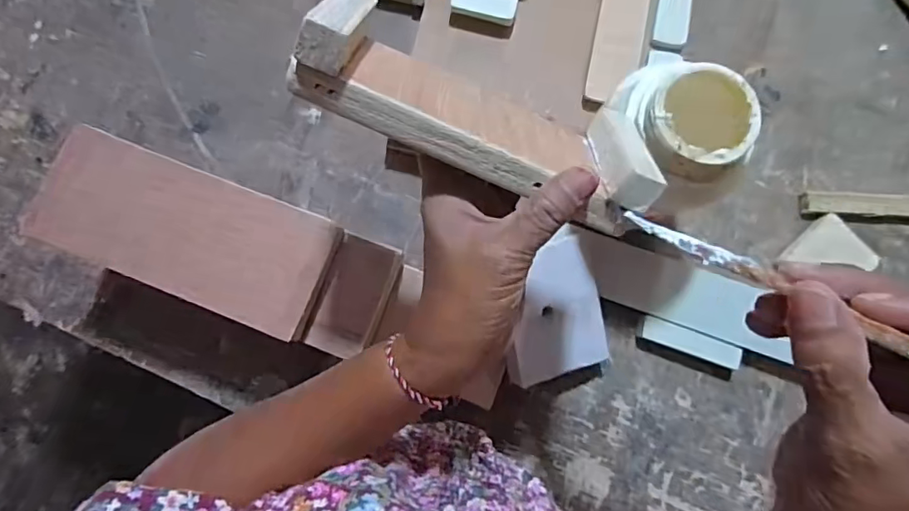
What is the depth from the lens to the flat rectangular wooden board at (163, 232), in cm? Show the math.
Edge pixels: (43, 179), (319, 289)
Physical size across the line of sight ≈ 20.4 cm
Size in the image = √((319 − 43)² + (289 − 179)²) = 297 px
Focal length ≈ 520 px
Depth = focal length × physical size / size in the image = 520 × 20.4 / 297 = 35.7 cm
